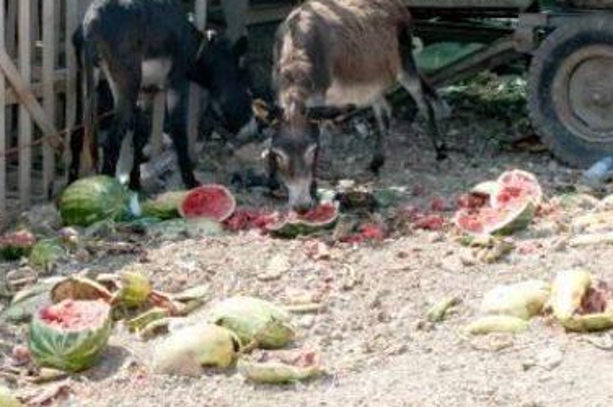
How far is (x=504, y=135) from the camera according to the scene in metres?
13.6

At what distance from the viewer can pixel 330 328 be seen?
26.8 feet

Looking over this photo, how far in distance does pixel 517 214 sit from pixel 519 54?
3.32m

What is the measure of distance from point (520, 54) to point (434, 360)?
5825mm

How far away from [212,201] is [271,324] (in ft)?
9.87

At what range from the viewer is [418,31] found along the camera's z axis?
547 inches

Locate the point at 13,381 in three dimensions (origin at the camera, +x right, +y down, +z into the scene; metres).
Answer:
(-1.42, 0.86, 7.53)

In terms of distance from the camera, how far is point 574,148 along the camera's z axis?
12123 mm

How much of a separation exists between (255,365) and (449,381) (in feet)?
2.99

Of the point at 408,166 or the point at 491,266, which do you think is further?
the point at 408,166

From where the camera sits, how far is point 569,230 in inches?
392

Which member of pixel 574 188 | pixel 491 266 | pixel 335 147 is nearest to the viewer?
pixel 491 266

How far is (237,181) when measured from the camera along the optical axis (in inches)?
479

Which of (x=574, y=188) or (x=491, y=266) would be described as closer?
(x=491, y=266)

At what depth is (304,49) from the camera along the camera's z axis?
11.4 m

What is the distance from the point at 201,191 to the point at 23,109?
144cm

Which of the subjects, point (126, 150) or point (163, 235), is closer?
point (163, 235)

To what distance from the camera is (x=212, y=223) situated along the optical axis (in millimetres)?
10441

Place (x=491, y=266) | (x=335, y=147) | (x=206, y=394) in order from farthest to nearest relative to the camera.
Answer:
(x=335, y=147) → (x=491, y=266) → (x=206, y=394)

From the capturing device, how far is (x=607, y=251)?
9.21 metres

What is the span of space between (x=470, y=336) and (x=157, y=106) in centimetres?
528

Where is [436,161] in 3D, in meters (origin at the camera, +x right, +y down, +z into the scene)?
(1.06, -0.34, 12.80)

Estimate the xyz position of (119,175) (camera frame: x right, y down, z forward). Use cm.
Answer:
(-142, -22, 1184)
